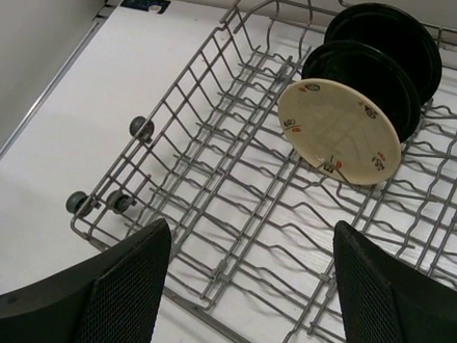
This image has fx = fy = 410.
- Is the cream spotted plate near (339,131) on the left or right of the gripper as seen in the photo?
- right
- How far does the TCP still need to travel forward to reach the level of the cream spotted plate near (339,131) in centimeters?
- 26.1 centimeters
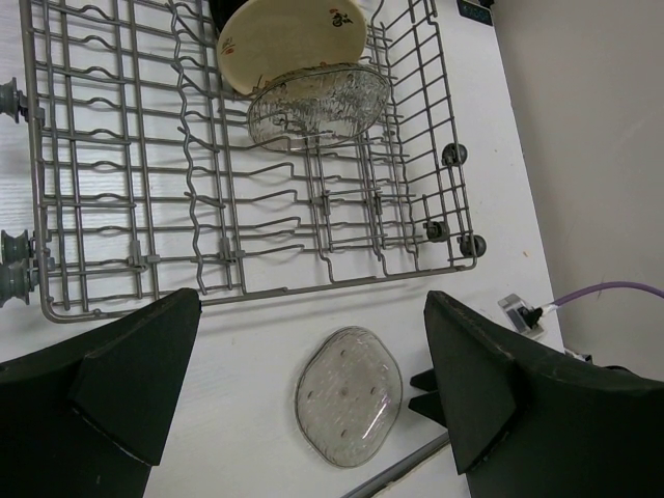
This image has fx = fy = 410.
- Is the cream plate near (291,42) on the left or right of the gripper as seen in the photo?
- left
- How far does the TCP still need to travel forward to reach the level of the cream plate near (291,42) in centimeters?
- 34.2 centimeters
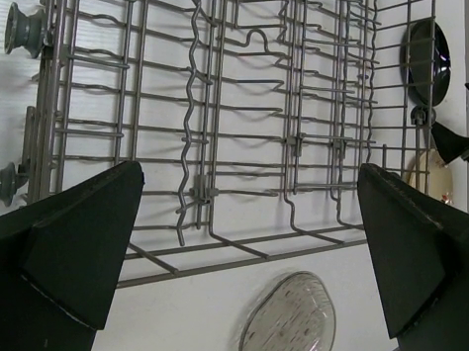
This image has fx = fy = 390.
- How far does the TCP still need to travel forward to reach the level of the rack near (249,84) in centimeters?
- 22.4 centimeters
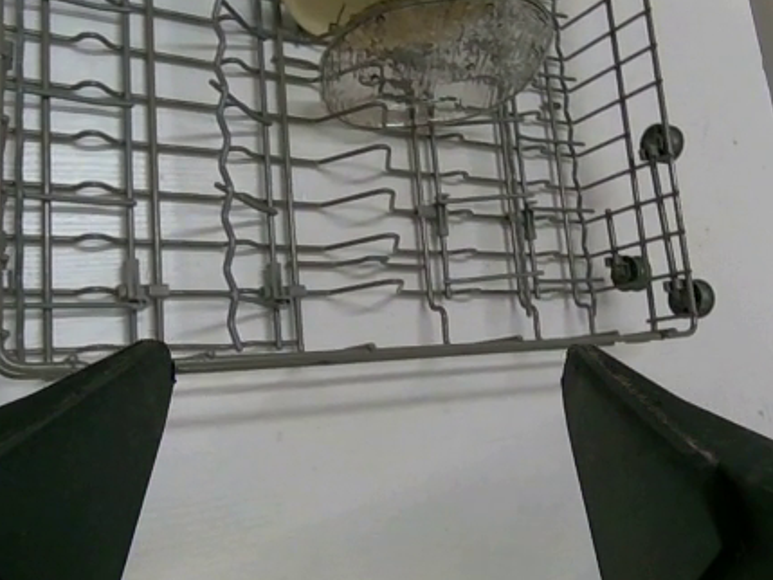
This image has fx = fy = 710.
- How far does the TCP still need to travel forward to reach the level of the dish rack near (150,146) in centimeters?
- 23.7 centimeters
